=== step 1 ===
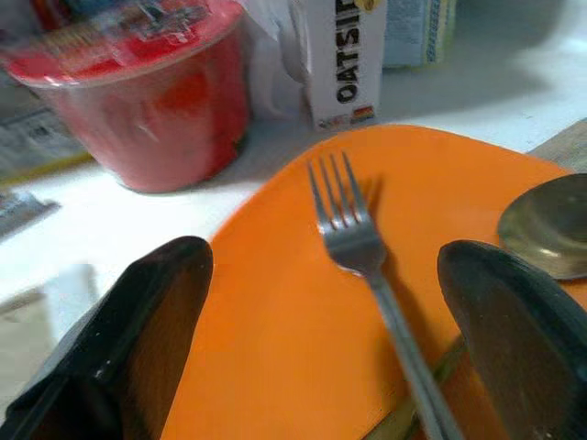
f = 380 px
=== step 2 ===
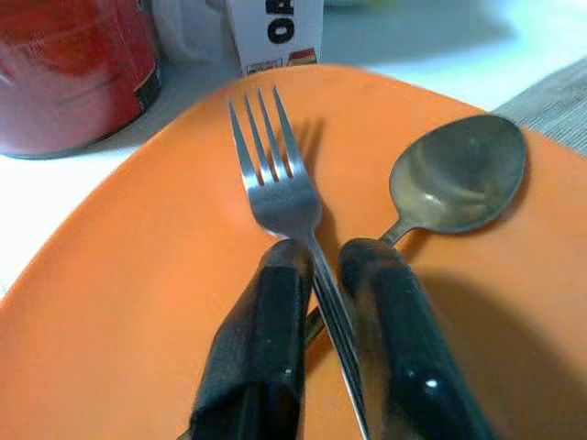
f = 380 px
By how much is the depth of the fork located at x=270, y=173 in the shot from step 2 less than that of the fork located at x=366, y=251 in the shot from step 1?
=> 0.024 meters
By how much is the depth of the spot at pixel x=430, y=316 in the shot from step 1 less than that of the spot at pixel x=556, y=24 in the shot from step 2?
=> 0.062 meters
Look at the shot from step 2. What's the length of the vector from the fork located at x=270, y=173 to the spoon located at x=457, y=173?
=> 0.069 meters
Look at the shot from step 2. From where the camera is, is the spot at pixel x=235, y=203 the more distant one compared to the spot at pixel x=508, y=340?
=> Yes
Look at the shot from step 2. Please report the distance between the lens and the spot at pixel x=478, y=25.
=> 0.215 meters
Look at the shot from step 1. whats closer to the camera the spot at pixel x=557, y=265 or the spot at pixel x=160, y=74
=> The spot at pixel x=557, y=265
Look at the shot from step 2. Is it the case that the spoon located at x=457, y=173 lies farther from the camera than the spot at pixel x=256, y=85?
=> No
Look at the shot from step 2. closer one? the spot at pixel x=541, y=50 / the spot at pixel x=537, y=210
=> The spot at pixel x=537, y=210
